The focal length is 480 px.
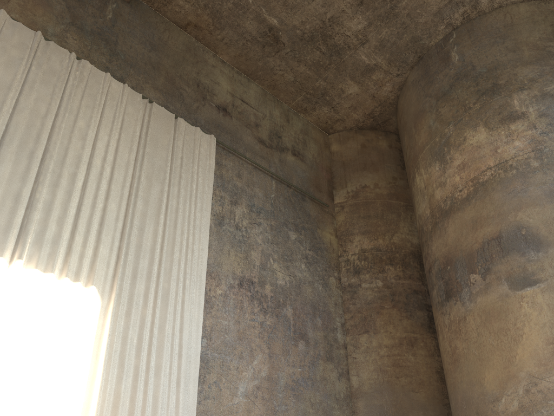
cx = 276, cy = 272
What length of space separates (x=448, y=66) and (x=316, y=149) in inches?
152

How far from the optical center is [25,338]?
6053 millimetres

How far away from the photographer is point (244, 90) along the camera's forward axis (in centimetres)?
1188

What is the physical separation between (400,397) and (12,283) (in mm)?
7533

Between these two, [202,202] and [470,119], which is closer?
[202,202]

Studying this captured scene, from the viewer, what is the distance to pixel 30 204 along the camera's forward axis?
6785mm

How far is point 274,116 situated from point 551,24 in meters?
6.43

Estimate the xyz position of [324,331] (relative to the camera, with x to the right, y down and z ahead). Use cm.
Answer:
(105, 129, 1042)

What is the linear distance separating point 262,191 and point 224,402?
497 cm

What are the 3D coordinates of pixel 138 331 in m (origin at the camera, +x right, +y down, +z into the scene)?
(-2.10, 0.89, 7.18)

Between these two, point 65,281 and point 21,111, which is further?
point 21,111

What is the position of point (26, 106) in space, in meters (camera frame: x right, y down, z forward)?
(-3.84, -2.54, 7.30)

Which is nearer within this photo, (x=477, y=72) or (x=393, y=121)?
(x=477, y=72)

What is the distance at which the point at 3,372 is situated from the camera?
574cm

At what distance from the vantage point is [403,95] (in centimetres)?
1239

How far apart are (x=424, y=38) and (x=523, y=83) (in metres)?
2.90

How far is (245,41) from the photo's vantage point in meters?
11.3

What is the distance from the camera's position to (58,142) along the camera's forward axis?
24.3 feet

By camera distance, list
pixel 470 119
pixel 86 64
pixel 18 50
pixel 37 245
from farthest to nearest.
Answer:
pixel 470 119 → pixel 86 64 → pixel 18 50 → pixel 37 245

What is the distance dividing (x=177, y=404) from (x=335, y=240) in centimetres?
639

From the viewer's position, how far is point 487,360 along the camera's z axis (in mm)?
8095

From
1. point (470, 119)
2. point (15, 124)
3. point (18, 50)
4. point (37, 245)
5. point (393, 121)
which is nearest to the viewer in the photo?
point (37, 245)

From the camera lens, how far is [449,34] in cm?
1117
